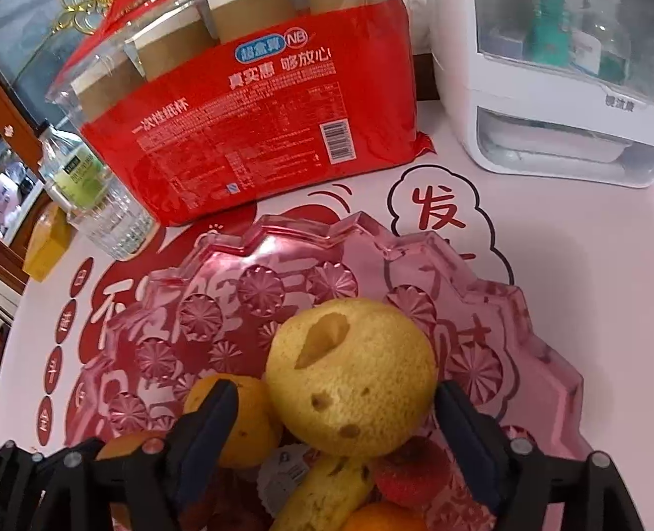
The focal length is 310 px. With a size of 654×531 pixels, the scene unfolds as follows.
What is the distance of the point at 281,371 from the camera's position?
11.5 cm

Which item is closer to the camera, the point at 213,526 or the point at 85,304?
the point at 213,526

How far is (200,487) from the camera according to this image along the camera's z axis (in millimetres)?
65

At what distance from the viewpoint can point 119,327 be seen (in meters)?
0.159

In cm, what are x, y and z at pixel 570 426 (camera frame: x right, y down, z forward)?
(9.2, 5.7, 7.7)

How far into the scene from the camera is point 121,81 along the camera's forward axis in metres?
0.172

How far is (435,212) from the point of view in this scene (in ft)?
0.761

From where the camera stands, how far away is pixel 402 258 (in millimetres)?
142

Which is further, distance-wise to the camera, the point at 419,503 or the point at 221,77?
the point at 221,77

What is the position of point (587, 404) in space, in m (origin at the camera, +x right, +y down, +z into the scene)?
(0.162, 0.080, 0.124)

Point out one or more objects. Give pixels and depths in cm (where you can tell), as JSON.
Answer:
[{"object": "pink cut-glass fruit bowl", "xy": [526, 372]}, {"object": "white appliance", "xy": [577, 71]}, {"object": "banana", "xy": [315, 518], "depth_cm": 10.4}, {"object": "large pitted yellow citrus", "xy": [349, 377], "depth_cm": 9.4}, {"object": "red fruit", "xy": [409, 470], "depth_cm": 10.3}]

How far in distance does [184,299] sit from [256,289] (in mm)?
46

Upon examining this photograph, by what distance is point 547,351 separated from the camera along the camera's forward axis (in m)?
0.095

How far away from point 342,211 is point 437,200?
0.264 ft

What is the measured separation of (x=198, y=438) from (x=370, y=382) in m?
0.056

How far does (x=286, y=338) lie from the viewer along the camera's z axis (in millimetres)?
123

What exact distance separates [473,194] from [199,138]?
228 mm

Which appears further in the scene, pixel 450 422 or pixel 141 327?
pixel 141 327
